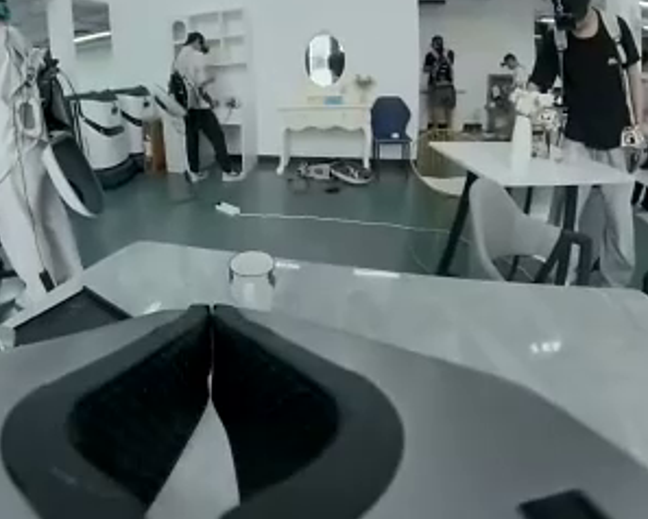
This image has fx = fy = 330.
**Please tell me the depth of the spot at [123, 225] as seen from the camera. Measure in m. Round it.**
2.36 m or so.

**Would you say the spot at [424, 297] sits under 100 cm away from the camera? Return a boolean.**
True

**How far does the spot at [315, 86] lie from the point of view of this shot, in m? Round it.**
Looks like 3.38 m.

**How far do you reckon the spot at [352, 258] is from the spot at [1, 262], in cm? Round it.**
Around 231 cm, point to point.

